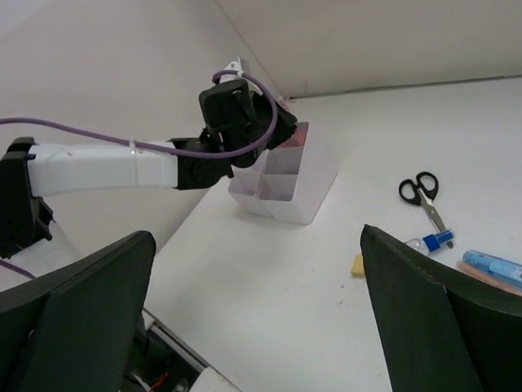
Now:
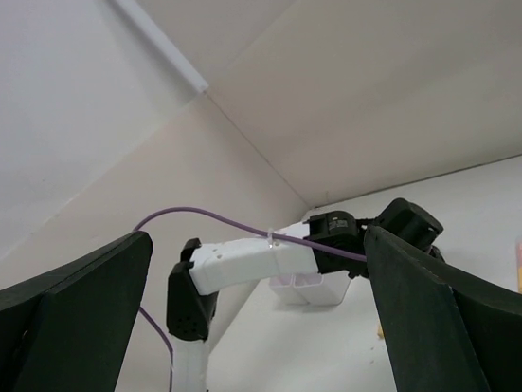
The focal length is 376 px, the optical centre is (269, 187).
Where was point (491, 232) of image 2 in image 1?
[506, 169]
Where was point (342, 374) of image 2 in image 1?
[304, 310]
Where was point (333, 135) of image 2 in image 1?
[327, 11]
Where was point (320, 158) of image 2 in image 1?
[305, 38]
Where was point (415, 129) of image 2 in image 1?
[435, 19]
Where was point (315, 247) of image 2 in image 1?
moved
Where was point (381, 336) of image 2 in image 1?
[354, 276]
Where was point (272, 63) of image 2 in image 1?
out of view
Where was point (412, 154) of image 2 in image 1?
[421, 51]
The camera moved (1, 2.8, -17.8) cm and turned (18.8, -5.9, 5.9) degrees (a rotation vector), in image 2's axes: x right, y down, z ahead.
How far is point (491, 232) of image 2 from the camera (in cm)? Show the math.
Match in image 1: (506, 169)
Lens distortion: small
Corrected for the turn = (506, 169) rotated by (-18.8, 5.9, -5.9) degrees = (576, 269)
Shift in x = 576 - 491 = 85 px
Pixels from centre = 576 - 269 = 307 px
Depth = (focal length * move right - pixels from centre * move ahead) / shift = (376 * 1 - 307 * (-17.8)) / 85 = (376 - (-5464.6)) / 85 = 5840.6 / 85 = 68.7 cm
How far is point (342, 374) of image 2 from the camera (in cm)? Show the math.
Match in image 1: (304, 310)
Lens distortion: small
Corrected for the turn = (304, 310) rotated by (-18.8, 5.9, -5.9) degrees = (377, 466)
Shift in y = 466 - 374 = 92 px
Pixels from centre = 466 - 187 = 279 px
Depth = (focal length * move down - pixels from centre * move ahead) / shift = (376 * 2.8 - 279 * (-17.8)) / 92 = (1052.8 - (-4966.2)) / 92 = 6019 / 92 = 65.4 cm
